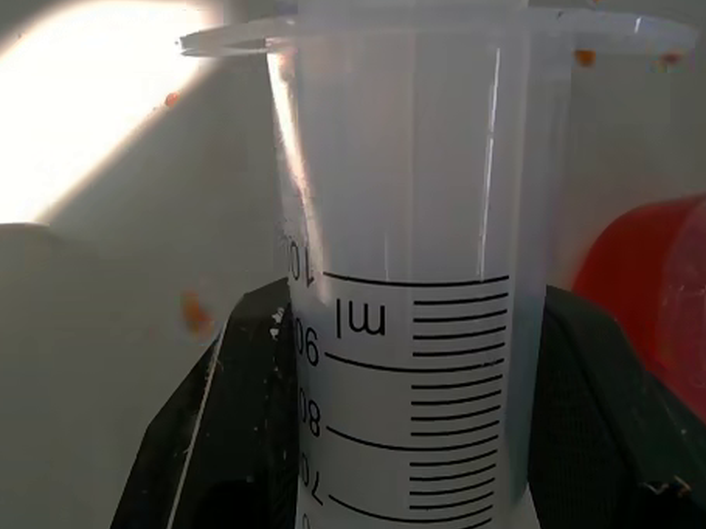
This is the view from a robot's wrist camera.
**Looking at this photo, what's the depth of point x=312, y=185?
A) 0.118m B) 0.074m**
B

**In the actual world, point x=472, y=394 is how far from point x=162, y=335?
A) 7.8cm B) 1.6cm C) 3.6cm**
A

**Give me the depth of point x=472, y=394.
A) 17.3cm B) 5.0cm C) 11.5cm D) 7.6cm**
D

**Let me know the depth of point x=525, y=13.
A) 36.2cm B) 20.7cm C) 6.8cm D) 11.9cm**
C

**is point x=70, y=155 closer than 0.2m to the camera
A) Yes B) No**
A

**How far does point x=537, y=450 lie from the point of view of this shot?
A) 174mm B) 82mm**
B

